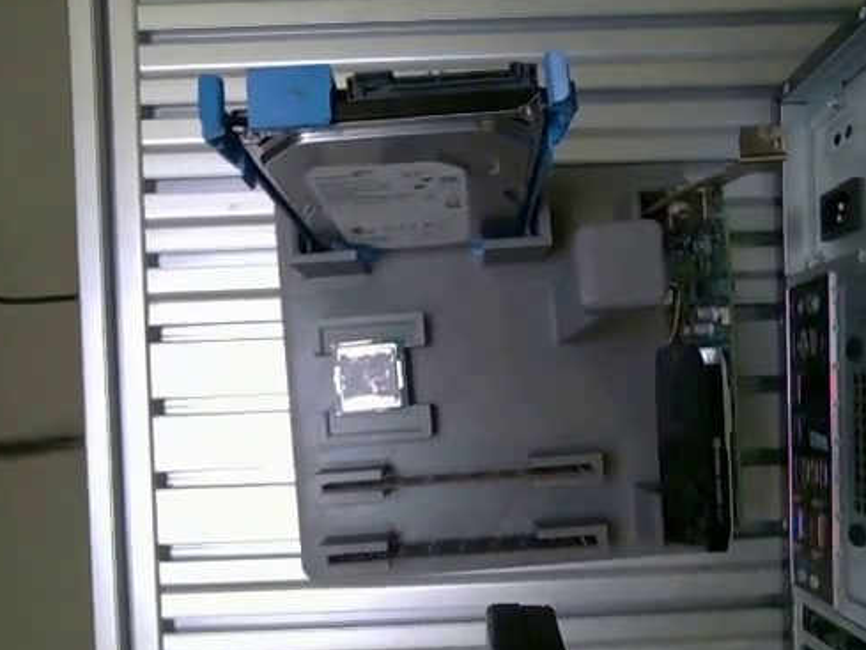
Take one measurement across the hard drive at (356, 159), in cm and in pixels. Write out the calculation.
Physical size: about 11.0 cm
Endpoints: (237, 166), (551, 150)
Size in the image = sqrt((551 - 237)^2 + (166 - 150)^2) = 314 px
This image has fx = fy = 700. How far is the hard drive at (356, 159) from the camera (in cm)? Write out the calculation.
Depth = focal length * physical size / size in the image = 700 * 11.0 / 314 = 24.5 cm
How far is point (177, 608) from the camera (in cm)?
37.9
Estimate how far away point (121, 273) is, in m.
0.37
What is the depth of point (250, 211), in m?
0.37
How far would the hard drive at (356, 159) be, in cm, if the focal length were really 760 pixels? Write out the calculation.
Depth = focal length * physical size / size in the image = 760 * 11.0 / 314 = 26.6 cm
